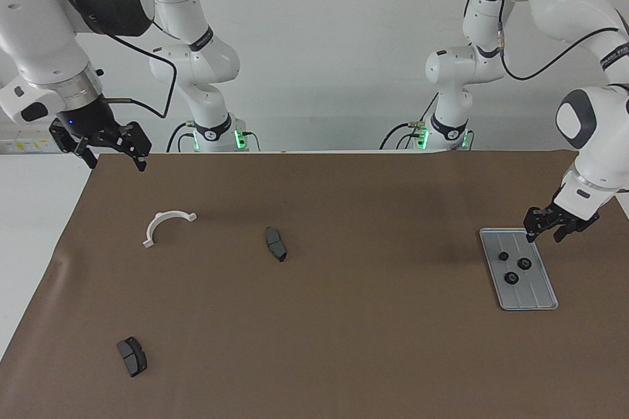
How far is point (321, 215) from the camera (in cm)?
110.1
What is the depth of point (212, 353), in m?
0.86
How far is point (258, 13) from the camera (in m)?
1.49
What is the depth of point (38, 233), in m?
1.04
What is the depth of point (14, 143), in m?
1.84
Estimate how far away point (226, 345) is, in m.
0.88
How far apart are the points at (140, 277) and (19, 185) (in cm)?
53.5
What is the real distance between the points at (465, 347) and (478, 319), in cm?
8.0
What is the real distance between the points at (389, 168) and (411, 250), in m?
0.31
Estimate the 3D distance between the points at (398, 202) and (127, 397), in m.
0.82
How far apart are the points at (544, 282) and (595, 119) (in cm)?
46.3
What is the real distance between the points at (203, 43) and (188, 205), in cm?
44.4
